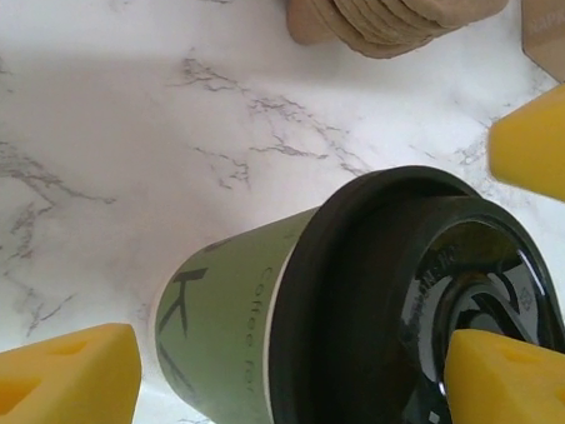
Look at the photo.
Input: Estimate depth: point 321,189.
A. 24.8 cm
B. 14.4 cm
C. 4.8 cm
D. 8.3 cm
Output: A.
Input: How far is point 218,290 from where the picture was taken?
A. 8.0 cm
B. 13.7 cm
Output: B.
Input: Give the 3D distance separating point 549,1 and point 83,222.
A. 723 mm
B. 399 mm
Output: B.
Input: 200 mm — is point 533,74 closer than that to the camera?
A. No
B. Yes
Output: A.
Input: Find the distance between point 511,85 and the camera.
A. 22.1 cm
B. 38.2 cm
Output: B.
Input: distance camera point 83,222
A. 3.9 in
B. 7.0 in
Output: B.
